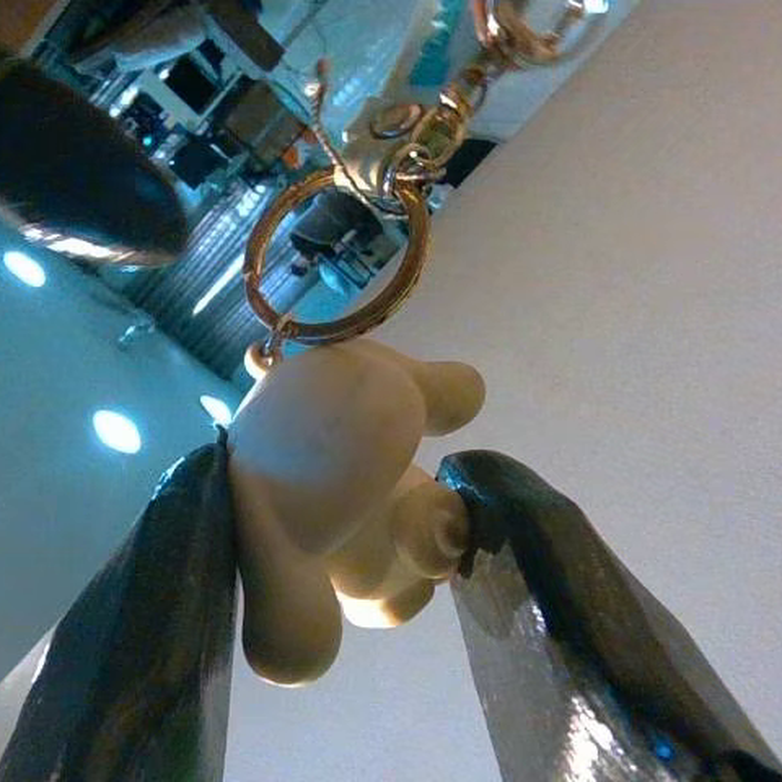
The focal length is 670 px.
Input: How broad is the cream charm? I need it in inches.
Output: 1.2
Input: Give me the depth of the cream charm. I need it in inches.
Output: 3.3
